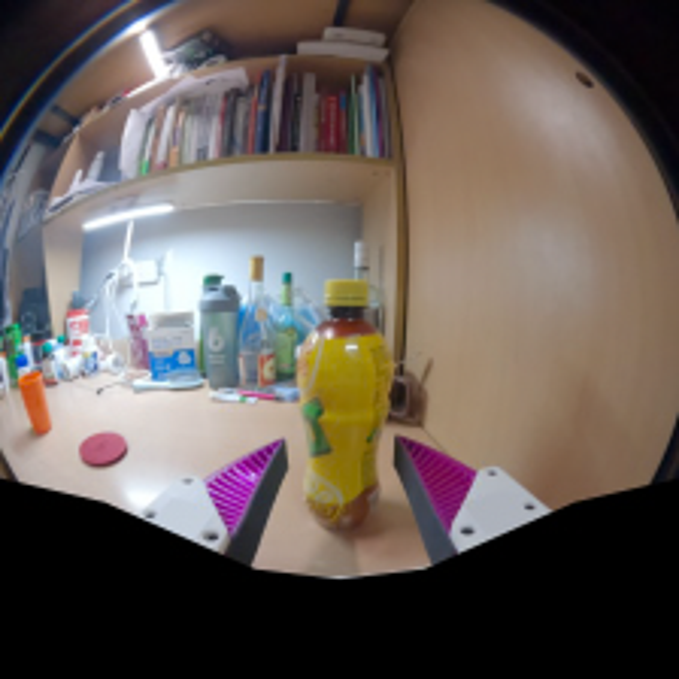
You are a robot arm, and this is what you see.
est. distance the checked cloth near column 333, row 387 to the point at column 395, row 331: Not in frame
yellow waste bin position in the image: No yellow waste bin visible
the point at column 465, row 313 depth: 0.300 m
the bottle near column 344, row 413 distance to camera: 0.165 m
